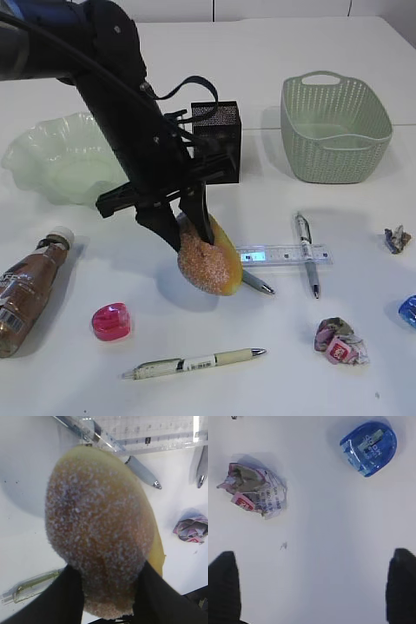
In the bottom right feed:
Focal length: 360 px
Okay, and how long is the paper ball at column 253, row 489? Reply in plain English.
It measures roughly 58 mm.
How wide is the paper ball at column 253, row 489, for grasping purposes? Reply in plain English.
Roughly 41 mm.
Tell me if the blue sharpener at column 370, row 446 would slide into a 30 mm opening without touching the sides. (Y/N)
N
